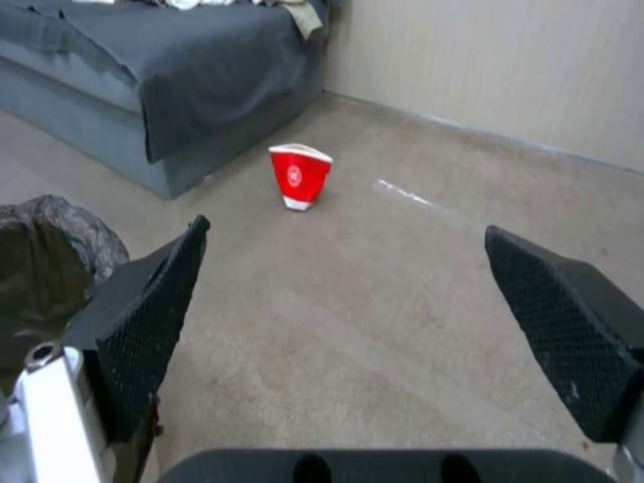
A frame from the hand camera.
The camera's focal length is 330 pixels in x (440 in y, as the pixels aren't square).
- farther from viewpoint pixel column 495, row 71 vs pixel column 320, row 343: Pixel column 495, row 71
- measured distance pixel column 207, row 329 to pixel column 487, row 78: 0.984 metres
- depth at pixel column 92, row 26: 0.701 metres
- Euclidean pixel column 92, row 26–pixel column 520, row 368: 0.968 metres
